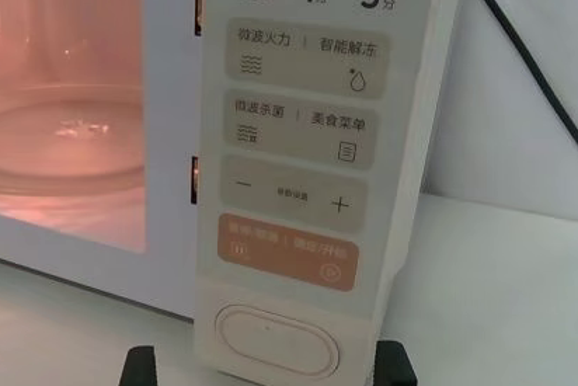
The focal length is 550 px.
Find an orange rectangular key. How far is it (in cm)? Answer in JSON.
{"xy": [285, 256], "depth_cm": 22.6}
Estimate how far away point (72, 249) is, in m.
0.290
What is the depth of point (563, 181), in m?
0.455
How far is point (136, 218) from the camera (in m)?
0.311
